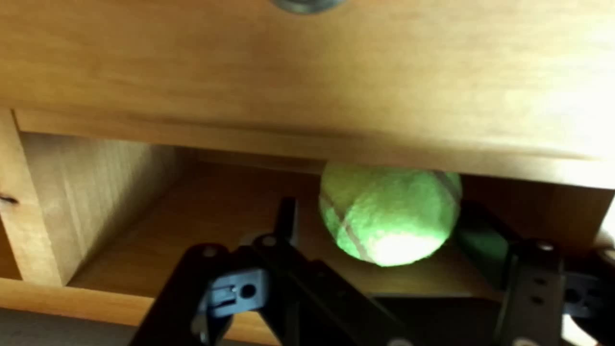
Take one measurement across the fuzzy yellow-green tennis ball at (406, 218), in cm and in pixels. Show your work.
Physical size ≈ 6.1 cm
Edges: (319, 211), (455, 222)
Size in pixels = √((455 - 319)² + (222 - 211)²) = 136 px
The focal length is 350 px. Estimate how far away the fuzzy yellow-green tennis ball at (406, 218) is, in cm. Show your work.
Distance = focal length · physical size / size in pixels = 350 · 6.1 / 136 = 15.7 cm
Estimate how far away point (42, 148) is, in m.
0.127
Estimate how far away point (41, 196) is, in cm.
13.1
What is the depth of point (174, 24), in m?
0.091
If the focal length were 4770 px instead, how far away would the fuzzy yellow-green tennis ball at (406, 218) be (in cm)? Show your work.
Distance = focal length · physical size / size in pixels = 4770 · 6.1 / 136 = 213.9 cm
